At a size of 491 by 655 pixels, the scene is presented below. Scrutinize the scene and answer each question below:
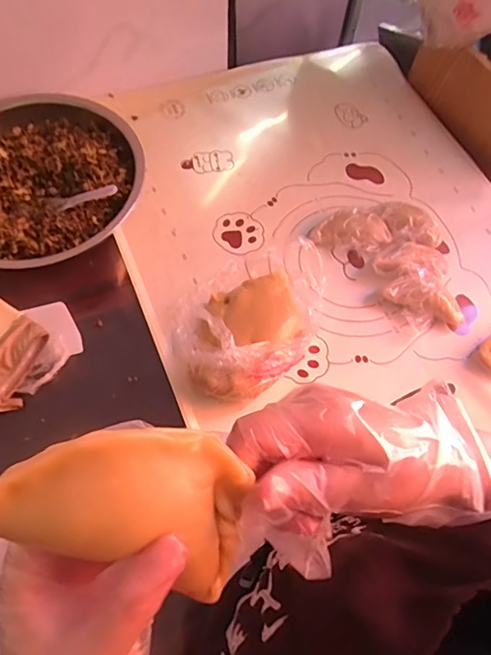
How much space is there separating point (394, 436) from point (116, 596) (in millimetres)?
137

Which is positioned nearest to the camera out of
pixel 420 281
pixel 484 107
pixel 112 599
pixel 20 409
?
pixel 112 599

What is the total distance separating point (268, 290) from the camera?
720 millimetres

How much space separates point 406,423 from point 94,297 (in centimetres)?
62.4

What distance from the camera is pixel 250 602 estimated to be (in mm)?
344

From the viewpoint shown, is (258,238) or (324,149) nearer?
(258,238)

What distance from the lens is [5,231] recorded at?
2.336 feet

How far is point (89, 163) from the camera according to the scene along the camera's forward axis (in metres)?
0.76

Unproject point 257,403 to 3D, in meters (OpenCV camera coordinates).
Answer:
(0.017, 0.111, 0.709)

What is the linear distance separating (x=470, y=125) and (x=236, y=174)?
50.3cm

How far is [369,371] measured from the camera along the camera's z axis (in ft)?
2.43

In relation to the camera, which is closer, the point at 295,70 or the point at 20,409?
the point at 20,409

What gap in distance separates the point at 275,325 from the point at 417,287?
249mm

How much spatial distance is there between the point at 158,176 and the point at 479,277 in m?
0.59

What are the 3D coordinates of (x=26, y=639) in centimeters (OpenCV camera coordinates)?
(-8.6, 12.3, 19.1)

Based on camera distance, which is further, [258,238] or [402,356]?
[258,238]

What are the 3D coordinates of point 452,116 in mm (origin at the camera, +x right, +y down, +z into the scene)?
(432, -440, 1006)

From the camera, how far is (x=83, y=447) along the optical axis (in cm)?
18.3

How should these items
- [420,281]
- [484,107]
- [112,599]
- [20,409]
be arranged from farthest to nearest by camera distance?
[484,107], [420,281], [20,409], [112,599]

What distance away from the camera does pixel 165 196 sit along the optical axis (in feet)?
2.82

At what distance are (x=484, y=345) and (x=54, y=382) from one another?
2.119ft

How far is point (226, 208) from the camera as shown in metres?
0.85

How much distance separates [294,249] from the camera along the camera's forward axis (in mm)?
815
